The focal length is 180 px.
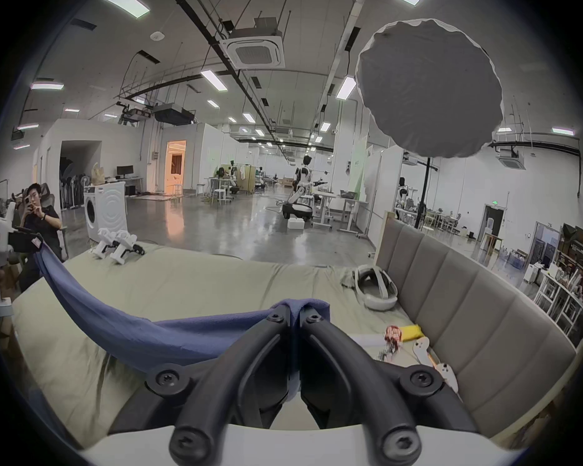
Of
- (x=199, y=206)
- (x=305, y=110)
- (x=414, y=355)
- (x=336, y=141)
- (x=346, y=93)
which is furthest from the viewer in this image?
(x=305, y=110)

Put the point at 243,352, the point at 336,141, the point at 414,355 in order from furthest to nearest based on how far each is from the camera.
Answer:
the point at 336,141 > the point at 414,355 > the point at 243,352

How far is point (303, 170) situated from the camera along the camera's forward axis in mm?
3901

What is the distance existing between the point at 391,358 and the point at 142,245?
1.510 metres

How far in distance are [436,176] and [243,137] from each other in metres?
9.309

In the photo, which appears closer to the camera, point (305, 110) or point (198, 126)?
point (198, 126)

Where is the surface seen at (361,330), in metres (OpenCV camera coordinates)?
(0.256, 0.361, 0.563)

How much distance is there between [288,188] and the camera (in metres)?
6.794

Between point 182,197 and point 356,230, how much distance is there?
600.9cm

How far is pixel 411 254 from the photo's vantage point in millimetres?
679

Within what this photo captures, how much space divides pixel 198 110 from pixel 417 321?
28.583 ft

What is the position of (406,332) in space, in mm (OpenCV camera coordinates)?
(428, 371, 506)

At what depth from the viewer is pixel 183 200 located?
204.95 inches

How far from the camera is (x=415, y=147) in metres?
0.809

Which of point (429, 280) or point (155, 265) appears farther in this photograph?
point (155, 265)

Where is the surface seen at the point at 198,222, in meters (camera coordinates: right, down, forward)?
(-1.873, -0.209, 3.265)

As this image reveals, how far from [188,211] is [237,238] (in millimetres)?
2203

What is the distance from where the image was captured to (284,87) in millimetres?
5317

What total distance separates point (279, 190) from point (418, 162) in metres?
7.261

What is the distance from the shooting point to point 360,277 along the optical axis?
83.6 cm

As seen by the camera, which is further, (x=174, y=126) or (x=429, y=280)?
(x=174, y=126)

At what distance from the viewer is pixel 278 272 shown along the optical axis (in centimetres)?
93.1

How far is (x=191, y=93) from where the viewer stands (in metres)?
4.773
